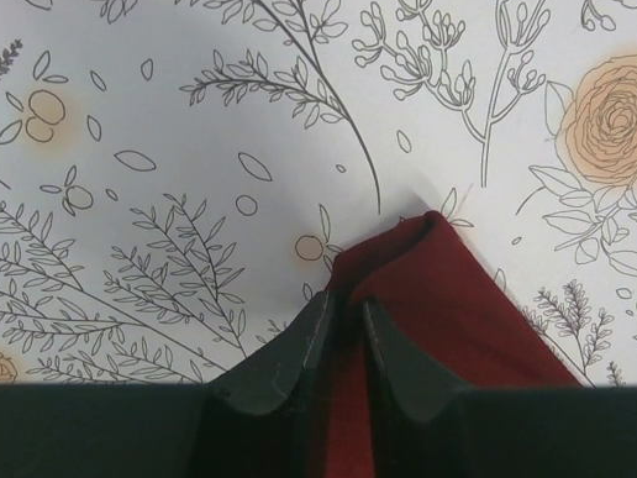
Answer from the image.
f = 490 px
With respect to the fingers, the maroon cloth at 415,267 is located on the right.
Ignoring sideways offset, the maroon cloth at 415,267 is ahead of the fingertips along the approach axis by 0.9 centimeters.
